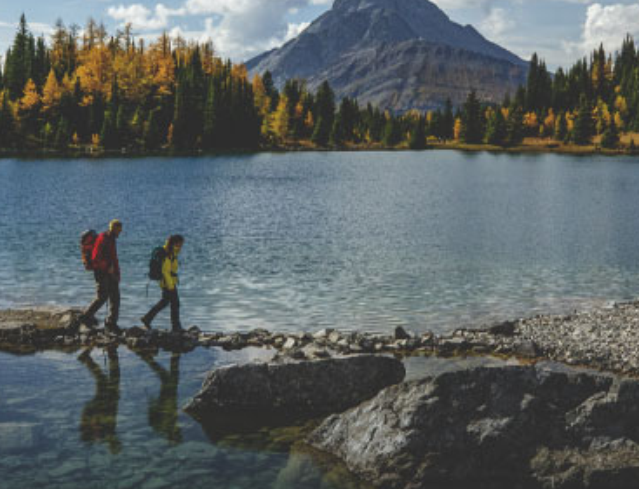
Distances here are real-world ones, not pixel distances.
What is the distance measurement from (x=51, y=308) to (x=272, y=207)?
43.4 meters

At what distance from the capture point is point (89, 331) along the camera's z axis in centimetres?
2512

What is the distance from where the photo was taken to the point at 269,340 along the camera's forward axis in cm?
2460

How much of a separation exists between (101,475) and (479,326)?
52.4 feet

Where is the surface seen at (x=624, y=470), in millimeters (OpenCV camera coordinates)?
(5609, 4160, 13510)

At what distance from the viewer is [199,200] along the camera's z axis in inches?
3030

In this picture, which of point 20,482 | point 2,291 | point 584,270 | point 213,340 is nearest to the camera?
point 20,482

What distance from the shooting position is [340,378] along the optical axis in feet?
61.4

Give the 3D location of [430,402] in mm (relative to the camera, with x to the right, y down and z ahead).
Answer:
(2208, 3124, 14561)

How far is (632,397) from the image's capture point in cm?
1423

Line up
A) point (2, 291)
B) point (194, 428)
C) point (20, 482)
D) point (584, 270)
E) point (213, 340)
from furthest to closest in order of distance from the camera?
point (584, 270) > point (2, 291) > point (213, 340) > point (194, 428) > point (20, 482)

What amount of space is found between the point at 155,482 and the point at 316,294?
18.8 meters

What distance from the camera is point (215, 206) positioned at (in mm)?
71806

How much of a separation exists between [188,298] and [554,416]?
20644mm

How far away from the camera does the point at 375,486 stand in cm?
1425

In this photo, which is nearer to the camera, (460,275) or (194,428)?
(194,428)

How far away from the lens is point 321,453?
51.7ft

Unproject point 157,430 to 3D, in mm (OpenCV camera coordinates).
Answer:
(-3709, 4272, 17168)

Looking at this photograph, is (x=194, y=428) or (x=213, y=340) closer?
(x=194, y=428)

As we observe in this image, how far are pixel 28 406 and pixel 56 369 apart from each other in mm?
3210

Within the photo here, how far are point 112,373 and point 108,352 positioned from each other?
2.19 m

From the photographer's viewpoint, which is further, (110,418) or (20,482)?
(110,418)

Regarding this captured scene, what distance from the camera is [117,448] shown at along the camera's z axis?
52.9 feet
